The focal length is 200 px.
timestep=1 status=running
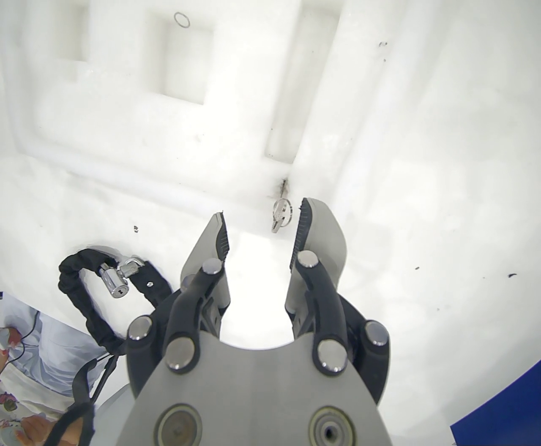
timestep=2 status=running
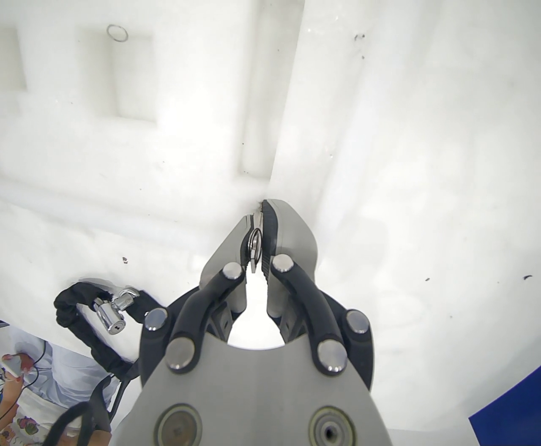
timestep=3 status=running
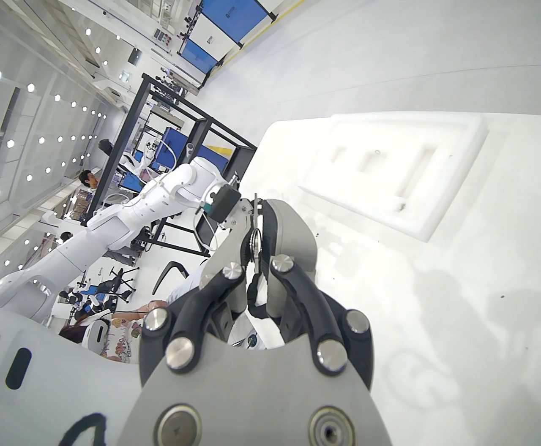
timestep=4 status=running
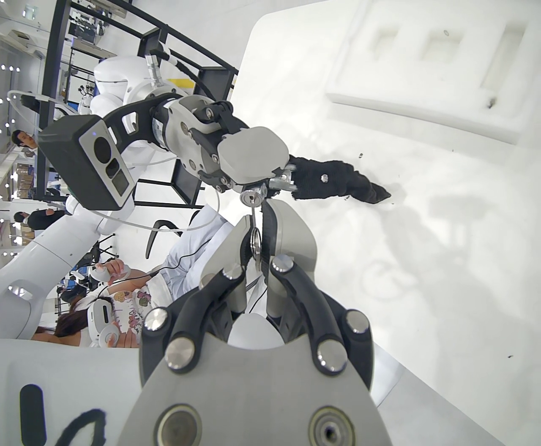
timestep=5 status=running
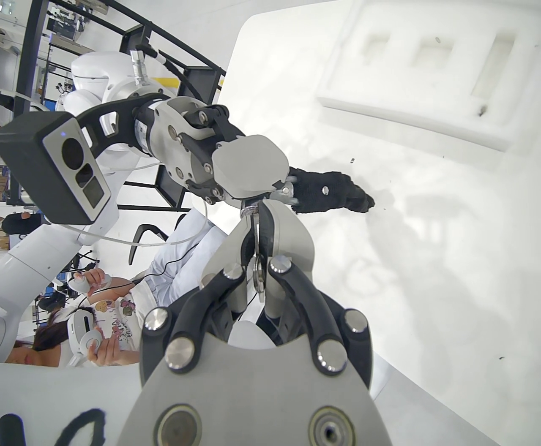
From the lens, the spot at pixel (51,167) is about 4 inches away.
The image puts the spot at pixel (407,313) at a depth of 12 inches.
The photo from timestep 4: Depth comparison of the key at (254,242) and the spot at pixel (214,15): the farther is the spot at pixel (214,15).
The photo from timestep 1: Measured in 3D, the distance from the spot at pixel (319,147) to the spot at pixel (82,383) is 34 inches.
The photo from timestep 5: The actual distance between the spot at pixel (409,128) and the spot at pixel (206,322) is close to 16 inches.
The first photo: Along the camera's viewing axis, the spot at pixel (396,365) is 10 inches out.
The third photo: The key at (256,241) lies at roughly 5 inches from the camera.
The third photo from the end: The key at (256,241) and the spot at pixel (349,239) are 14 inches apart.
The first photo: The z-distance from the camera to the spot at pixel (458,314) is 8 inches.
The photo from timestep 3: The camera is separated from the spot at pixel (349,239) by 16 inches.
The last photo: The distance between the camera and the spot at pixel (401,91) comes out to 12 inches.
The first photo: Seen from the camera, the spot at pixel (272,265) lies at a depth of 9 inches.
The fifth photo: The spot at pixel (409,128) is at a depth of 13 inches.
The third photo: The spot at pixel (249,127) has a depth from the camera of 94 inches.
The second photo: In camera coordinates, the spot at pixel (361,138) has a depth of 5 inches.
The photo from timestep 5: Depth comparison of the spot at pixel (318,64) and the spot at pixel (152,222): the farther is the spot at pixel (152,222).
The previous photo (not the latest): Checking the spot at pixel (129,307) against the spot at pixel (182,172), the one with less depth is the spot at pixel (129,307).
